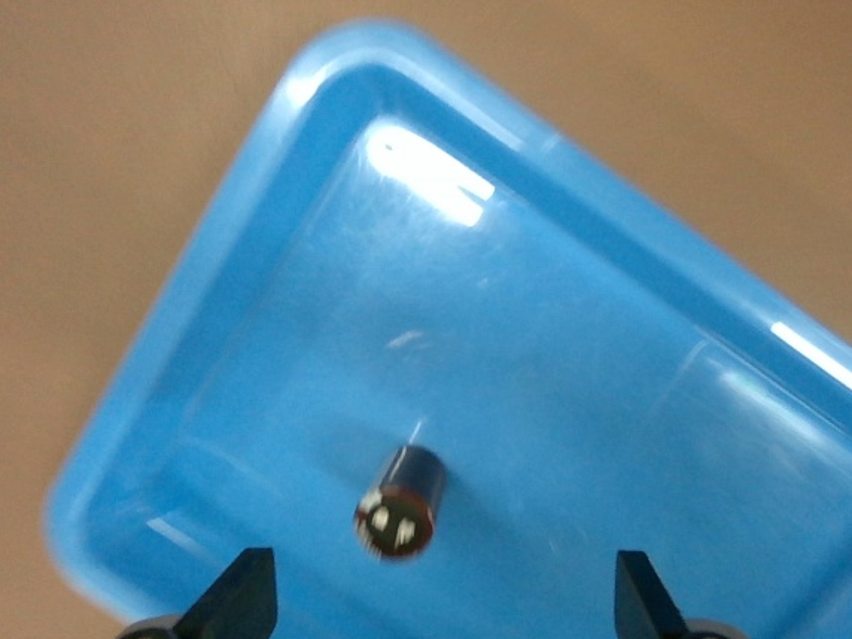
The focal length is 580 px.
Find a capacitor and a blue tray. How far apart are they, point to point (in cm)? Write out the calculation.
Capacitor: pixel (402, 499), depth ≈ 21.1 cm
Blue tray: pixel (596, 374), depth ≈ 24.4 cm
Difference across the image ≈ 8.9 cm
Depth difference = 24.4 - 21.1 = 3.3 cm
Straight-line distance = √(difference across the image² + depth difference²) = √(8.9² + 3.3²) = 9.5 cm
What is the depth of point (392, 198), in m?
0.23
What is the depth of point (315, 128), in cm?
21.1
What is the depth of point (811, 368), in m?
0.21
